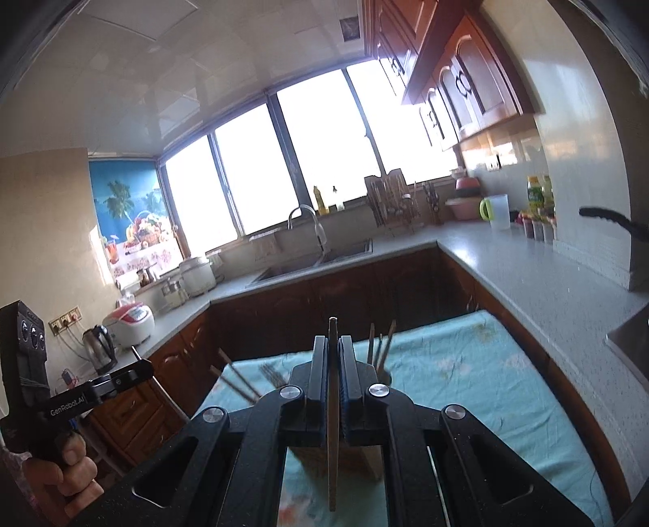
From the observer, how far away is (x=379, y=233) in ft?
5.49

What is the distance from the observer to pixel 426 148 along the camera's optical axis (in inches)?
61.73

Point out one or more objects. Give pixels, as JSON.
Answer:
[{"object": "dark holder", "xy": [383, 378]}, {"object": "slim wooden chopstick", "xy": [332, 425]}]

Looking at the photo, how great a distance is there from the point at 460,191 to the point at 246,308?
1531 mm

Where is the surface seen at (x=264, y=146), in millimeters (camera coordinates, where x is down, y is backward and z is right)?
(-1096, -1832, -546)

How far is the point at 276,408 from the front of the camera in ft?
0.22

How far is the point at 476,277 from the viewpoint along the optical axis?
687mm

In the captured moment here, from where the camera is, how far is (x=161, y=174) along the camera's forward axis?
1.96 m

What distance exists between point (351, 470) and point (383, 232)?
5.003 feet

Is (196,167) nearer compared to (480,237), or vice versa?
(480,237)

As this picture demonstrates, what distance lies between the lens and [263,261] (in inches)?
75.44

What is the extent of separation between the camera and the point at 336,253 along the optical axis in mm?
1559

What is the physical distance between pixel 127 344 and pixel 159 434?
50.7 centimetres

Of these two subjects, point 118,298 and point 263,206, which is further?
point 263,206

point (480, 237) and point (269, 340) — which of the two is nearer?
point (480, 237)

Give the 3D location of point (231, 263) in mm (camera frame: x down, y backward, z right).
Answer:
(-125, -1976, -817)

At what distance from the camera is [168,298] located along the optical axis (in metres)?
1.60

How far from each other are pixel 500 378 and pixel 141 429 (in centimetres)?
132.2
